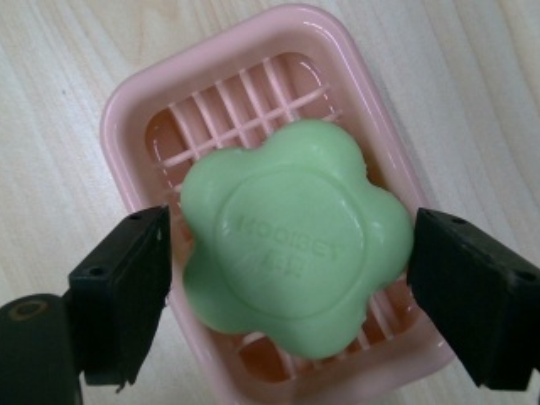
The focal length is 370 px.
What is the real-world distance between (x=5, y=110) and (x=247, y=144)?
10.4cm

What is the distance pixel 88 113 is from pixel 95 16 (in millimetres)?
39

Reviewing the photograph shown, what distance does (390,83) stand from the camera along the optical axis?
139 millimetres

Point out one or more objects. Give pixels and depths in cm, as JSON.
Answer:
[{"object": "green flower-shaped soap", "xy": [294, 235], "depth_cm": 8.8}, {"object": "pink slatted soap dish", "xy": [125, 108], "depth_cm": 10.8}]

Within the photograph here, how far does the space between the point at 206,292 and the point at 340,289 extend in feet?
0.11

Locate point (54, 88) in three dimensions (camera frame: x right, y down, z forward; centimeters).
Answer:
(-8.7, -4.6, 14.3)

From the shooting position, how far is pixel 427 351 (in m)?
0.11

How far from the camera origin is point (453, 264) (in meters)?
0.08

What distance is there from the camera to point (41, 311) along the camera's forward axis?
0.06 m

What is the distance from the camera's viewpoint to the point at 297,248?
0.290 feet

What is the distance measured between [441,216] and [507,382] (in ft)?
0.11

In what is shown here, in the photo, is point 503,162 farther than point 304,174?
Yes

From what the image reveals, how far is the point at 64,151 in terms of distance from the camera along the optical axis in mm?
144

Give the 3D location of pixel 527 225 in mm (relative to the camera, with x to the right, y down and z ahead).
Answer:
(96, 9, 140)

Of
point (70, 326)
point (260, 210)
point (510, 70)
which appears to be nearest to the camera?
point (70, 326)

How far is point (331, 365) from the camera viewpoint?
11.9 cm

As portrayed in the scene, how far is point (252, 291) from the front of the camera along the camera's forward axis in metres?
0.09

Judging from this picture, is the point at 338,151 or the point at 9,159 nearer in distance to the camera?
the point at 338,151
